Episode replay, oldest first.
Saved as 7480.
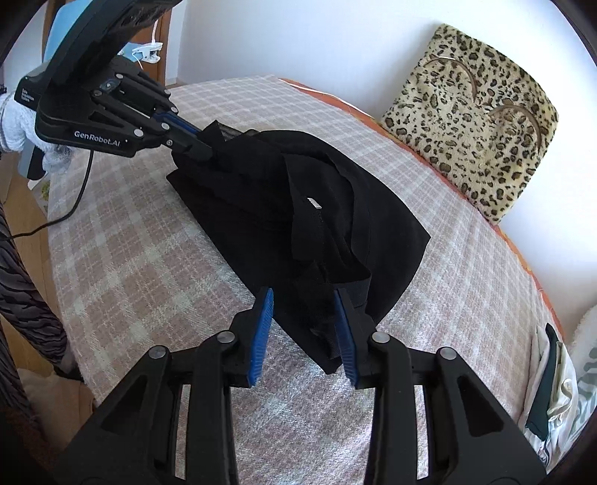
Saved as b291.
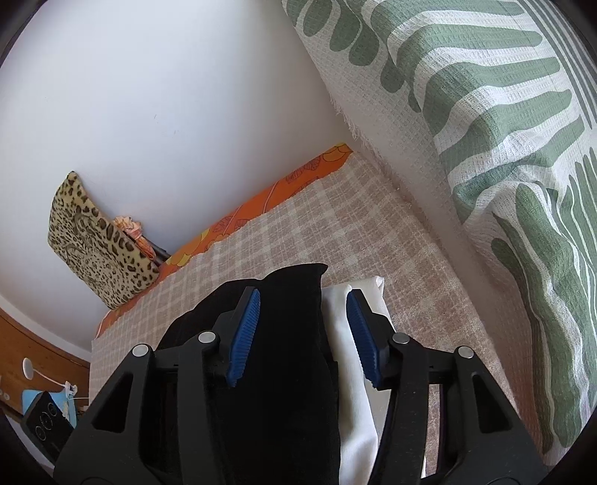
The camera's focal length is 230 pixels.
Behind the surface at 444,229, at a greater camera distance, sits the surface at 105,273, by 9.1 inches.
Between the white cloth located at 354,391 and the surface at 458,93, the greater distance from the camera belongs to the surface at 458,93.
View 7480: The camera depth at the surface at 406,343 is 6.7 inches.
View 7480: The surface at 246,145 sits 6.9 inches from the camera.
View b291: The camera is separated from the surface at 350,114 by 11.5 inches.
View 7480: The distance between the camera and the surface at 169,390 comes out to 2.1 inches.
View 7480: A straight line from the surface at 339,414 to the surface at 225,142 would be 8.8 inches long.
